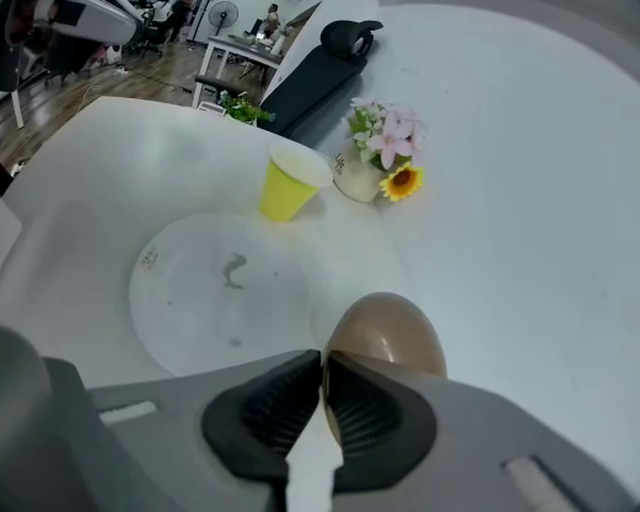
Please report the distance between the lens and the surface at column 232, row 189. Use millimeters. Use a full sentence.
Along the camera's viewing axis, the surface at column 232, row 189 is 212 millimeters out.
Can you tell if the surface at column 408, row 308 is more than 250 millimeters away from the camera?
No.
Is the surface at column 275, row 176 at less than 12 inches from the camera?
Yes.
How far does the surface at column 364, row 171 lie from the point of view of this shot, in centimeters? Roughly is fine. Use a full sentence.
The surface at column 364, row 171 lies at roughly 31 centimeters from the camera.
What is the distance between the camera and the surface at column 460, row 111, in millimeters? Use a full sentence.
From where the picture was taken, the surface at column 460, row 111 is about 244 millimeters away.
